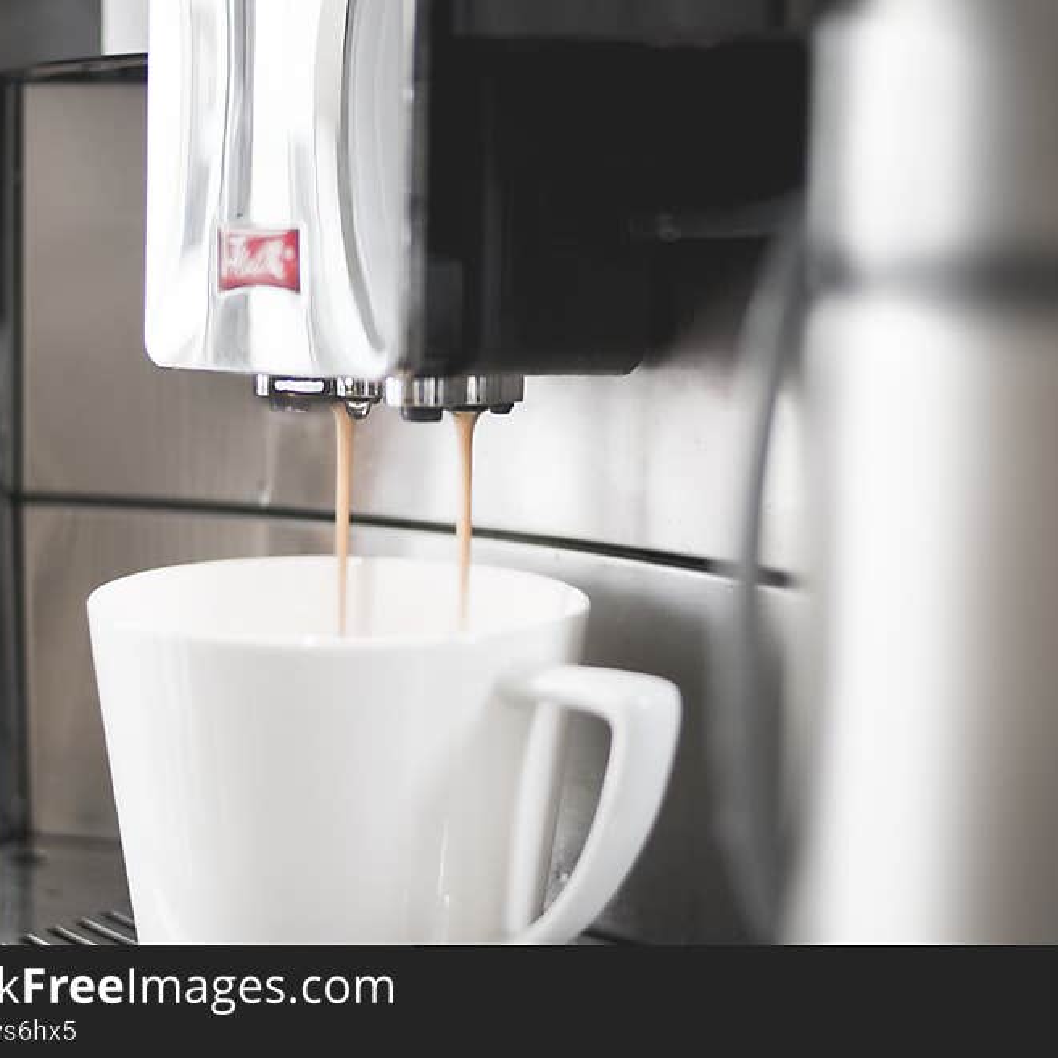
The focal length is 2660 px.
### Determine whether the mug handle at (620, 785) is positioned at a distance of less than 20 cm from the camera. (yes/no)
No.

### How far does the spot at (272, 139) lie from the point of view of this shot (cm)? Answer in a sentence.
I'd estimate 47.3 cm.

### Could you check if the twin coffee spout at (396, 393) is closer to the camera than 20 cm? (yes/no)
No.

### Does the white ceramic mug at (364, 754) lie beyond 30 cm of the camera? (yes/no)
Yes.

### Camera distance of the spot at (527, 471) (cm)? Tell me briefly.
Roughly 55.9 cm.

